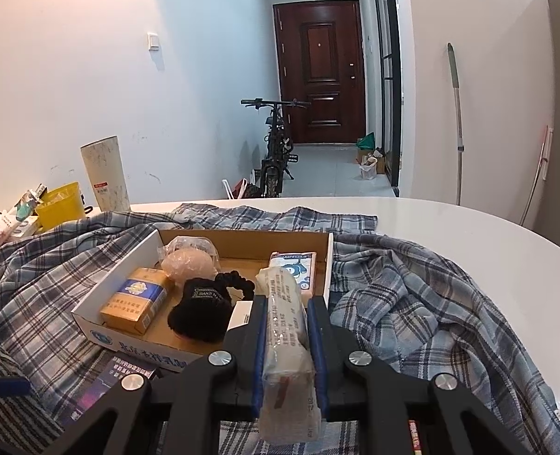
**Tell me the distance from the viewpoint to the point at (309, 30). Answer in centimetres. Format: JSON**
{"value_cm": 332.4}

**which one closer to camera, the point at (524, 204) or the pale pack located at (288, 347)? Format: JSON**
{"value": "pale pack located at (288, 347)"}

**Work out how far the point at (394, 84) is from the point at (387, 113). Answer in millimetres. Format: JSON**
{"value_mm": 371}

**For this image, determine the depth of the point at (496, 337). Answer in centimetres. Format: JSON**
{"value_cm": 18.1}

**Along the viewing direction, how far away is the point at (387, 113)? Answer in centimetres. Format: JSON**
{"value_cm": 245.4}

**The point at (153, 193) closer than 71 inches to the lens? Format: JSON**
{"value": true}

